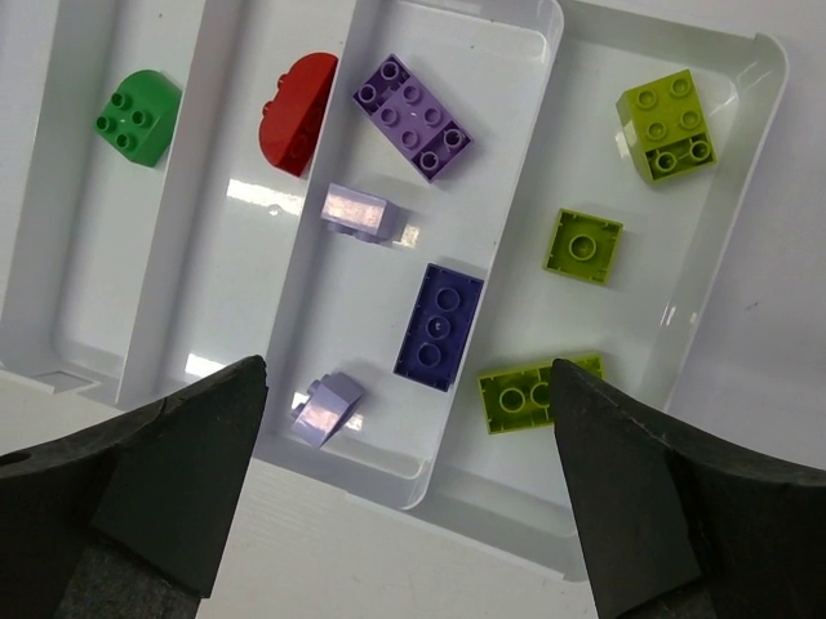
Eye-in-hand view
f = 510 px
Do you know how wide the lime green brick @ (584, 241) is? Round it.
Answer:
3 centimeters
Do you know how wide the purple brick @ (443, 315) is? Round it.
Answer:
3 centimeters
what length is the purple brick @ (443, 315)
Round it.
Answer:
6 centimeters
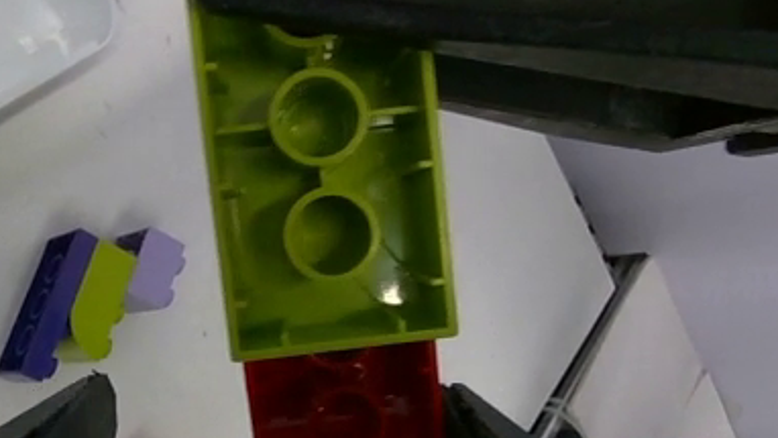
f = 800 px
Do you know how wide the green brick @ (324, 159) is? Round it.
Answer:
3 centimeters
